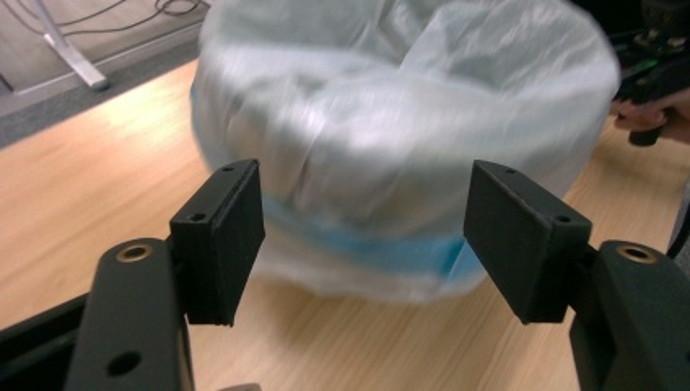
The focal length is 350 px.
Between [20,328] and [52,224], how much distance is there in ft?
1.127

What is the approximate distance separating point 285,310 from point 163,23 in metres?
1.935

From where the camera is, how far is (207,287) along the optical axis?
0.261 ft

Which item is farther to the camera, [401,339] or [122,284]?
[401,339]

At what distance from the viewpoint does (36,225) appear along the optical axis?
0.327 m

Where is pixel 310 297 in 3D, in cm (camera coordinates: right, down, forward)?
(-2.8, 8.7, 29.9)

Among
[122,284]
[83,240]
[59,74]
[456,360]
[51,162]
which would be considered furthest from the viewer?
[59,74]

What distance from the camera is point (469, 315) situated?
0.972ft

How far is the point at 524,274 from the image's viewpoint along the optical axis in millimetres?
85

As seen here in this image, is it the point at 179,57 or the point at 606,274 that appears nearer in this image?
the point at 606,274

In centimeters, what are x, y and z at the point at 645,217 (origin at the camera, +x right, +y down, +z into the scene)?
(31.8, 2.4, 36.8)

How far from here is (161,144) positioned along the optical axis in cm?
39.9

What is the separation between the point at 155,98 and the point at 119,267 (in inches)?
17.65

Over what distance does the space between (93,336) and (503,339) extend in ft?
0.991

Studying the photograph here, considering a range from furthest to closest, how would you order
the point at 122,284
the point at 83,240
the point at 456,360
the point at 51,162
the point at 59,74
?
the point at 59,74, the point at 51,162, the point at 83,240, the point at 456,360, the point at 122,284

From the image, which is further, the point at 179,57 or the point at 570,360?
the point at 179,57

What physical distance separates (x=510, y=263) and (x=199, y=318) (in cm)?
7.9

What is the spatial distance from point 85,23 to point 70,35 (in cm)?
10.9

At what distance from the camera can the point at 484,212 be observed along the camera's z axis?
106mm

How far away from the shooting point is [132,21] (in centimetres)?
174.5

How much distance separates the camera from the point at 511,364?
27.4 centimetres

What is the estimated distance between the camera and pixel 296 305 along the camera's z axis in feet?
0.963

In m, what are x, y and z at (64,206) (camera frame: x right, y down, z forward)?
(-0.273, 0.011, 0.342)
